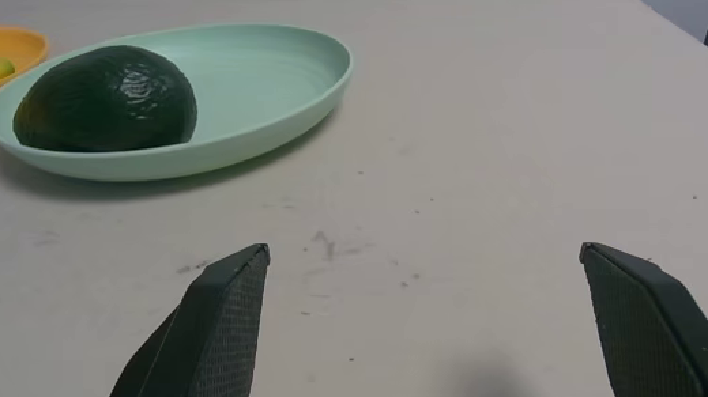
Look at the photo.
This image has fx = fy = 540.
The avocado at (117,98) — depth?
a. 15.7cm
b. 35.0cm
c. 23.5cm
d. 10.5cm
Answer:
c. 23.5cm
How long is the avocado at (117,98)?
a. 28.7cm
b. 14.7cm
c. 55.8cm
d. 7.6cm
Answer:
d. 7.6cm
